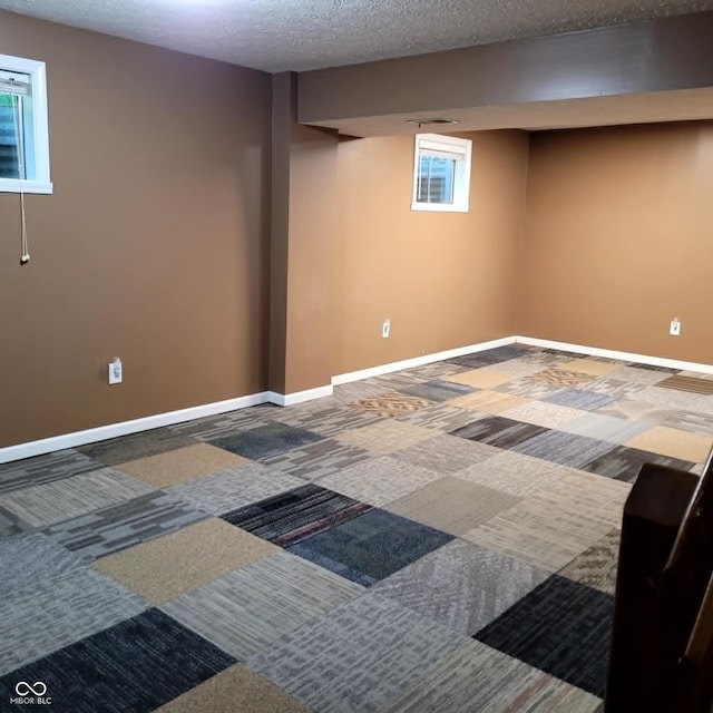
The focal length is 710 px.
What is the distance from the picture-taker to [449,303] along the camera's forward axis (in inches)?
252

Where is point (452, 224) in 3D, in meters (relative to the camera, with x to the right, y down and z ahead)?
(0.85, -1.17, 6.29)

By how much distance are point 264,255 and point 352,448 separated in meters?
1.48

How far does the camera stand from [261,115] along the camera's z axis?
4.47 meters

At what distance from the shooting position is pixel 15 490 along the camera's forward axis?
324 cm

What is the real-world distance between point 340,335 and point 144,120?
214 cm

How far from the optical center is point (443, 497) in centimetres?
332

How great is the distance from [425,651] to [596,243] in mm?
5328

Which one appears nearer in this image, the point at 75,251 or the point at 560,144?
the point at 75,251

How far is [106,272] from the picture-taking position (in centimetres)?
382

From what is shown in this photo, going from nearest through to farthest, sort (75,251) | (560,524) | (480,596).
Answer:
1. (480,596)
2. (560,524)
3. (75,251)

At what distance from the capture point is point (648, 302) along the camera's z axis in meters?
6.39

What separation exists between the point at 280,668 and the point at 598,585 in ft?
3.95

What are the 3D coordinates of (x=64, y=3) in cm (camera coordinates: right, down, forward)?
(-127, -153, 310)

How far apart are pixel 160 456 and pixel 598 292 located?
4568 millimetres

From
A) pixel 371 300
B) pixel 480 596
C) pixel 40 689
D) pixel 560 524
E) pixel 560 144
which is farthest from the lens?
pixel 560 144

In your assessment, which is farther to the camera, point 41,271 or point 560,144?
point 560,144

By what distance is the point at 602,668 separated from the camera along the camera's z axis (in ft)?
6.81

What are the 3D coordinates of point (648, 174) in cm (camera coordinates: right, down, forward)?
(258, -161, 627)

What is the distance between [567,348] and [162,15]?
4.99 m

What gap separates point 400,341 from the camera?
5961 millimetres

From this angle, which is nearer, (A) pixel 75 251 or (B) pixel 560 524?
(B) pixel 560 524

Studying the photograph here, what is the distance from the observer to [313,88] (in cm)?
435
